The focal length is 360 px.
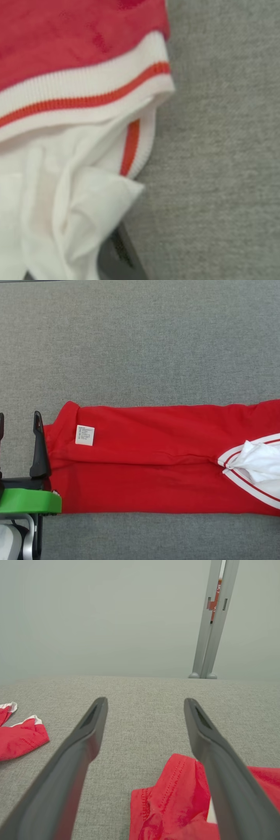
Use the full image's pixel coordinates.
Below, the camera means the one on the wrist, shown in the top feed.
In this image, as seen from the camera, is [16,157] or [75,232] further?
[16,157]

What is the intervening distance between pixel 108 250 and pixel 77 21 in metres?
0.070

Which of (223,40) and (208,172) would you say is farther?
(223,40)

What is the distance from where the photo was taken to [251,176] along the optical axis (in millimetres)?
100

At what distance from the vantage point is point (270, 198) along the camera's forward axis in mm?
97

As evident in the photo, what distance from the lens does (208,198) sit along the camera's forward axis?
9.9 centimetres

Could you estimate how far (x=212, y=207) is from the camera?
9.7 cm

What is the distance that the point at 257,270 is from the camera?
8.8cm

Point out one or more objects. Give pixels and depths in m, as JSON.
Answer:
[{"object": "fabric", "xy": [72, 275], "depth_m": 0.070}]

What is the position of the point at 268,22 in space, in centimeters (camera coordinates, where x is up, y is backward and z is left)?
(3.6, -12.7, -4.0)

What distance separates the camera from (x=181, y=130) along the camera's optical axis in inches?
4.35

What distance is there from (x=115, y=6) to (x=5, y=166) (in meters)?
0.058

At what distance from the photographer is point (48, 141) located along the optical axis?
0.101 meters

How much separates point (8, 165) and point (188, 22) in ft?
0.257

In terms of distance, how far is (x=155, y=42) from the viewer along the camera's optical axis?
0.105 metres

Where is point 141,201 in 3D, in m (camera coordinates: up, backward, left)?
(-0.017, -0.101, -0.001)

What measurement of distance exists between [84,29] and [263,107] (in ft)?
0.185
